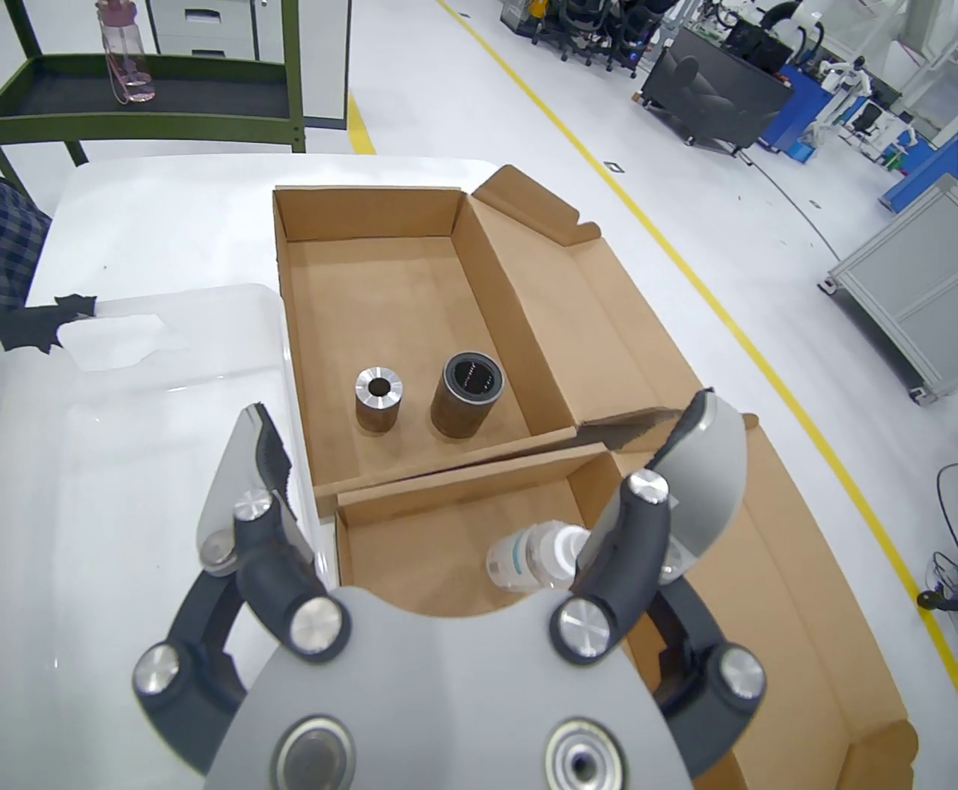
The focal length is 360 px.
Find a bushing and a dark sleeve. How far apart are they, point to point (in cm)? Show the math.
Bushing: at (378, 400), depth ≈ 28.7 cm
Dark sleeve: at (465, 405), depth ≈ 28.5 cm
Gap across the image ≈ 6.9 cm
Depth gap = 28.7 − 28.5 = 0.2 cm
Straight-line distance = √(gap across the image² + depth gap²) = √(6.9² + 0.2²) = 6.9 cm
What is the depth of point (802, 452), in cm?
133.5
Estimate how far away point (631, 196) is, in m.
2.070
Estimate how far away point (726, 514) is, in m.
0.080
